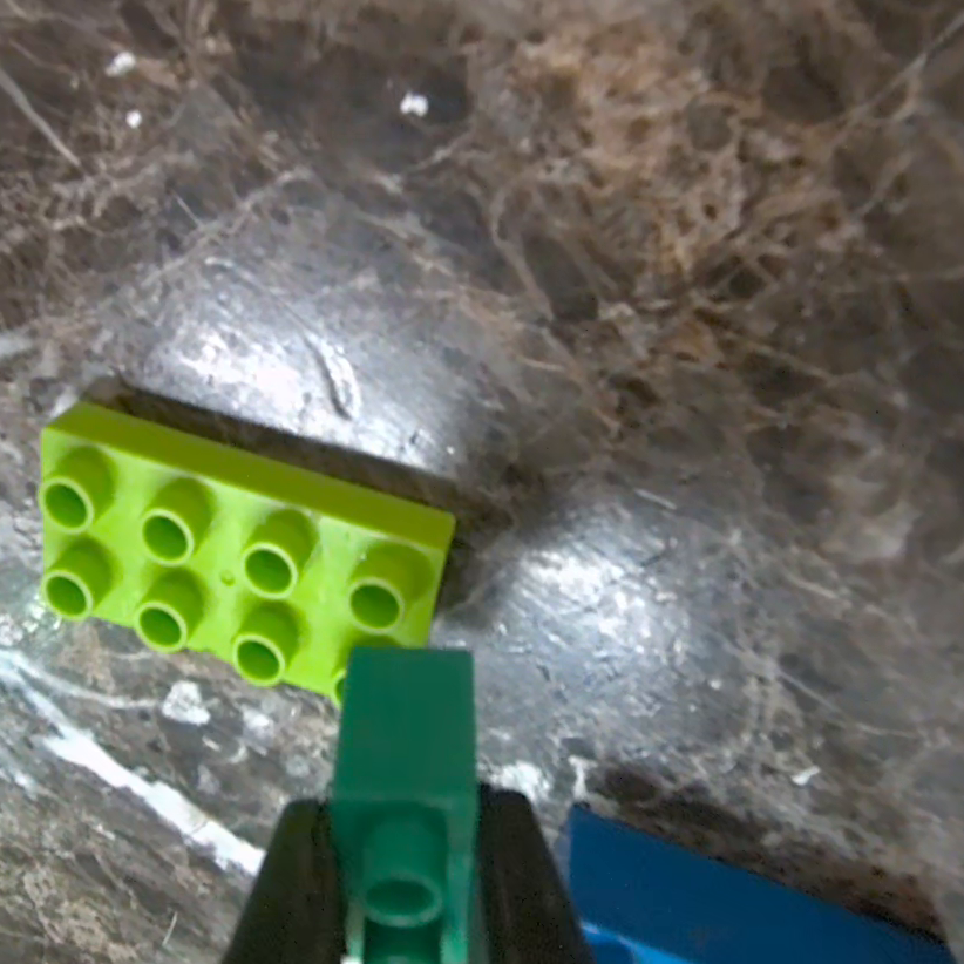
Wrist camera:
Quick check: width of the lime brick located at x=249, y=559? Measure in centimetres. Answer in JSON. -> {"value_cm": 3.1}
Please estimate the real-world length of the lime brick located at x=249, y=559, taking its longest visible dimension. Measure in centimetres. Answer in JSON. -> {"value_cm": 6.1}
distance the blue brick located at x=726, y=956 and the lime brick located at x=249, y=559
Measure in centimetres. Answer in JSON. -> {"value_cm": 9.2}
The lime brick located at x=249, y=559 is how far from the camera? Measure in centimetres. Answer in JSON. -> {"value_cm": 11.5}
